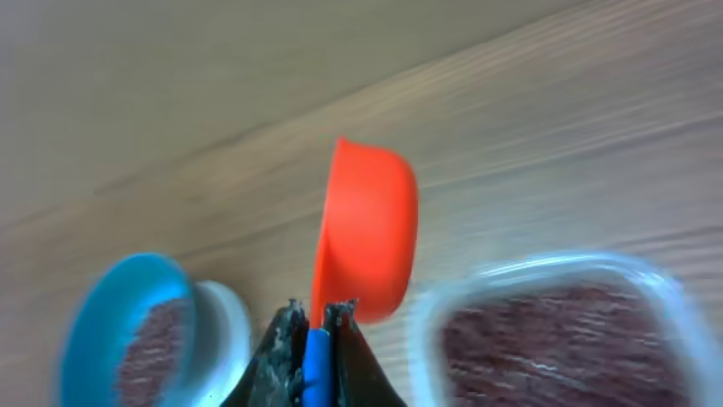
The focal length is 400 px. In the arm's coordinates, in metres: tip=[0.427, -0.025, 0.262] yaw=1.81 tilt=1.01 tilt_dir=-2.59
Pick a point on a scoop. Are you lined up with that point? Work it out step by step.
Scoop: at (365, 230)
Going straight down, the gripper lands at: (473, 379)
Gap right in the image ≈ 0.008 m (measured in the arm's xy plane; from this camera angle, the point appears left of the landing spot)
Gap up in the image ≈ 0.028 m
Image right, in the arm's axes = (cos(yaw), sin(yaw)) = (cos(1.81), sin(1.81)) = (-0.237, 0.972)
Image up, in the arm's axes = (-sin(yaw), cos(yaw)) = (-0.972, -0.237)
Move = gap right × image right + gap up × image up = 0.008 × (-0.237, 0.972) + 0.028 × (-0.972, -0.237) = (-0.029, 0.001) m
Target = tip + move = (0.427, -0.025) + (-0.029, 0.001) = (0.398, -0.024) m
Length of the move = √((-0.029)² + 0.001²) = 0.029 m
Lined up (within 0.02 m)? 0.029 ≥ 0.02, so no
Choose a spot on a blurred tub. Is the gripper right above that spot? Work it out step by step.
Blurred tub: at (526, 271)
Going straight down, the gripper lands at: (473, 379)
Gap right in the image ≈ 0.050 m
Gap up in the image ≈ 0.062 m
Image right, in the arm's axes = (cos(yaw), sin(yaw)) = (cos(1.81), sin(1.81)) = (-0.237, 0.972)
Image up, in the arm's axes = (-sin(yaw), cos(yaw)) = (-0.972, -0.237)
Move = gap right × image right + gap up × image up = 0.050 × (-0.237, 0.972) + 0.062 × (-0.972, -0.237) = (-0.072, 0.034) m
Target = tip + move = (0.427, -0.025) + (-0.072, 0.034) = (0.355, 0.009) m
Length of the move = √((-0.072)² + 0.034²) = 0.080 m
Lined up (within 0.02 m)? 0.080 ≥ 0.02, so no
